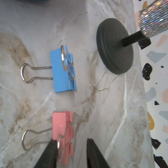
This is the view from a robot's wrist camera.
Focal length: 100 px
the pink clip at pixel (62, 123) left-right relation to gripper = Left
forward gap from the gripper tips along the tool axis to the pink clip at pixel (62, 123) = 2.4 cm
